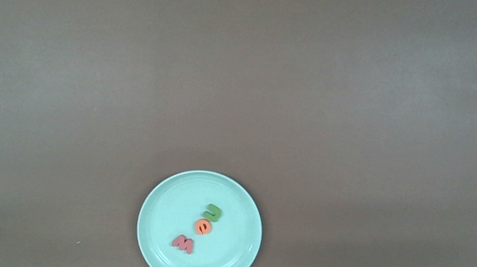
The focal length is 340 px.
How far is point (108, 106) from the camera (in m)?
0.544
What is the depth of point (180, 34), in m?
0.530
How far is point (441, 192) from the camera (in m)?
0.563
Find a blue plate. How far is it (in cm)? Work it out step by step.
Position in the image: (224, 253)
Opposite edges: (137, 230), (261, 230)
Apparent span = 261 - 137 = 124 px
Actual span ≈ 19.8 cm
Distance from the camera = focal length * actual span / apparent span = 340 * 19.8 / 124 = 54.3 cm
